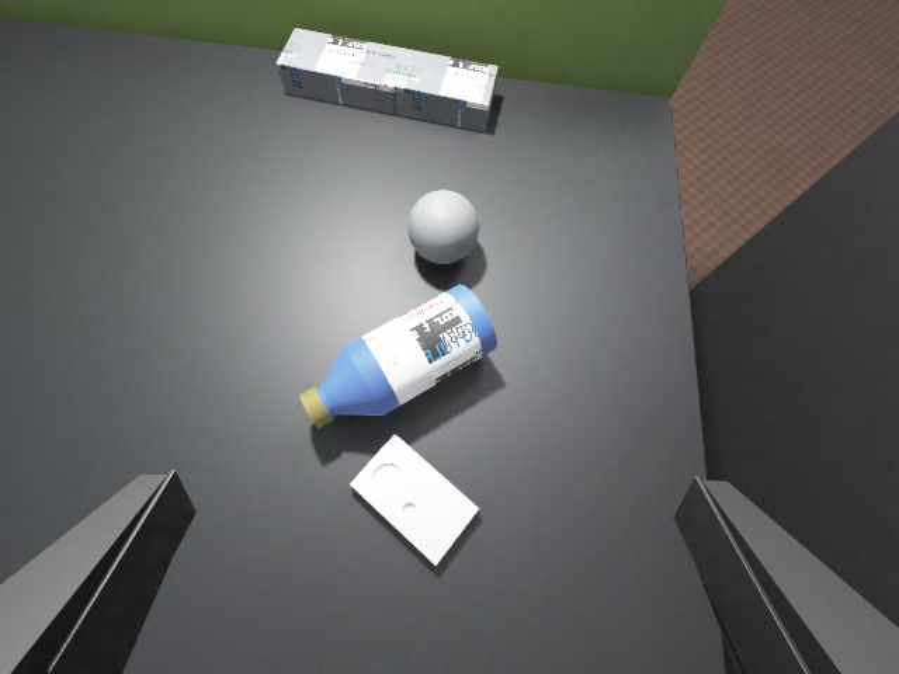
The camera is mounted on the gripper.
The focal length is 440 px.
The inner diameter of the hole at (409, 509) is 0.4 inches.
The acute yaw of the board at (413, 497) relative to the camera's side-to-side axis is 40 deg.
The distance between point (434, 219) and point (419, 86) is 7.6 inches.
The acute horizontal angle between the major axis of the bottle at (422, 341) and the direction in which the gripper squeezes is 33 deg.
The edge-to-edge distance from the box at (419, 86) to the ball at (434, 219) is 5.0 inches.
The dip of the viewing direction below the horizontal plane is 68 deg.
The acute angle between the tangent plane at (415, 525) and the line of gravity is 90 deg.
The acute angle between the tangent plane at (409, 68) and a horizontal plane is 0 deg.
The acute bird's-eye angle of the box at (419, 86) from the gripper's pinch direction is 12 deg.
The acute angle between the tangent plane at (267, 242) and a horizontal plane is 0 deg.
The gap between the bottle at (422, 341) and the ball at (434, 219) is 1.2 inches.
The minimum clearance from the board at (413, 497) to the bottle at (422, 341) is 0.7 inches.
